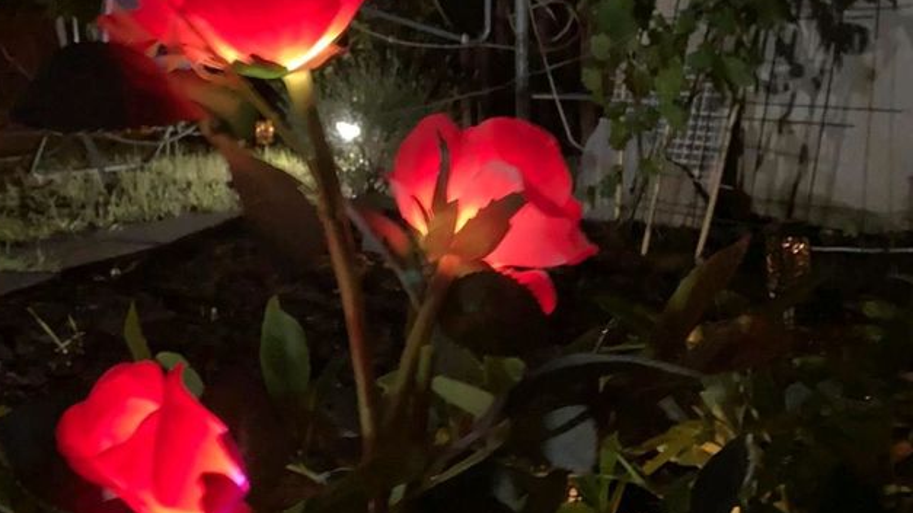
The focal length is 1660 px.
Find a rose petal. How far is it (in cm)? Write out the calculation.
Location: (264, 15)
Edges: (185, 8), (337, 22)
Apparent size = √((337 - 185)² + (22 - 8)²) = 153 px
True size ≈ 5.5 cm
Distance = focal length · true size / apparent size = 1660 · 5.5 / 153 = 59.7 cm
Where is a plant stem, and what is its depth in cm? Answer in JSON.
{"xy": [351, 314], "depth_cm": 67.3}
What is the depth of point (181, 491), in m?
0.57
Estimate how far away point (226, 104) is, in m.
0.62
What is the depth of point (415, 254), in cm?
68.1
